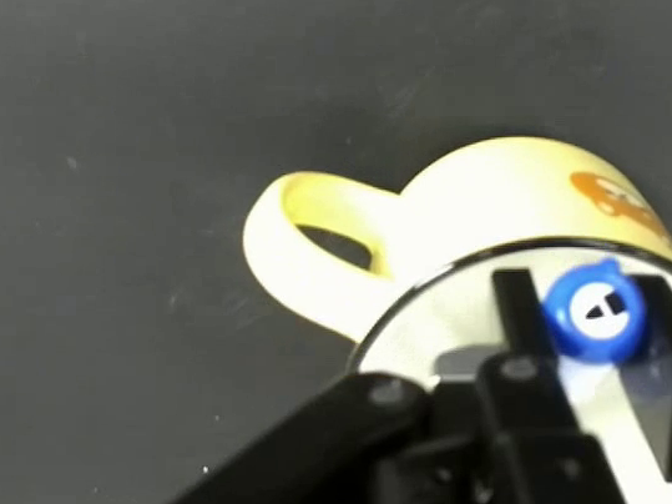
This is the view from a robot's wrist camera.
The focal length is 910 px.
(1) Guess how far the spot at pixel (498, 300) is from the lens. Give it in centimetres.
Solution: ~15.7 centimeters
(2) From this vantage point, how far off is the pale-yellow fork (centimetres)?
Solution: I can't tell, because I don't see any pale-yellow fork.
